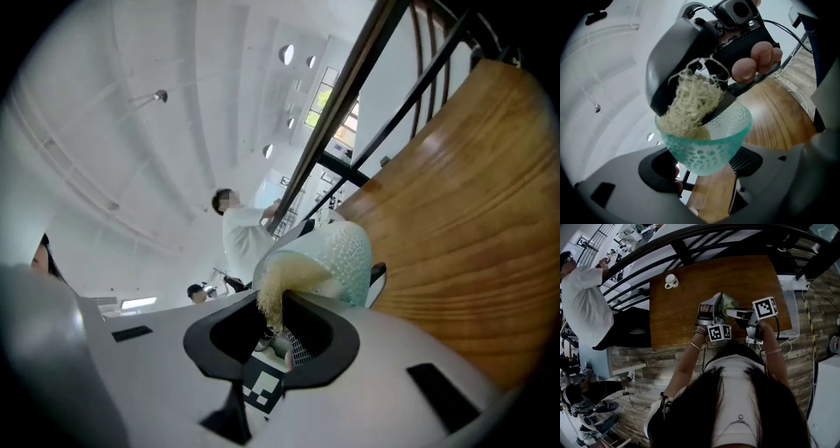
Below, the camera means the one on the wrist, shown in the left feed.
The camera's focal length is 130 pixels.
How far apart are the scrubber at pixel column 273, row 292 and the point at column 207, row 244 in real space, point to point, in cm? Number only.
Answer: 416.3
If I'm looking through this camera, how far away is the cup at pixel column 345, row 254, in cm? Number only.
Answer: 10.1
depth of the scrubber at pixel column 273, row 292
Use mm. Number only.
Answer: 90
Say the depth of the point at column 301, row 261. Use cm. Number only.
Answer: 9.7
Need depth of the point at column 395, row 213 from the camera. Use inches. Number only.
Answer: 11.2
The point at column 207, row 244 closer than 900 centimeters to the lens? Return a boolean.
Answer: true
